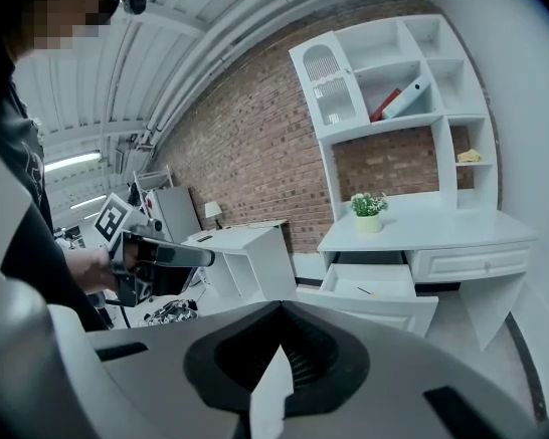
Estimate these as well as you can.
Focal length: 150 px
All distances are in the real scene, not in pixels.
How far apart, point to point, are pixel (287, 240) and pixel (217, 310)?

Just about 109 cm.

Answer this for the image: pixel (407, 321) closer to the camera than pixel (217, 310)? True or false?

True.

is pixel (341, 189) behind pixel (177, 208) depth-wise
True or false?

False.

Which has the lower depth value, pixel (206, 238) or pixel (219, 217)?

Pixel (206, 238), it seems.

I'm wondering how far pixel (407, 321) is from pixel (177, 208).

Roughly 255 cm in a straight line.

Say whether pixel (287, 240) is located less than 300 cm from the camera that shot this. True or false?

True.

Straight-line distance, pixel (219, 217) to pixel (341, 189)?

Around 161 cm, point to point.

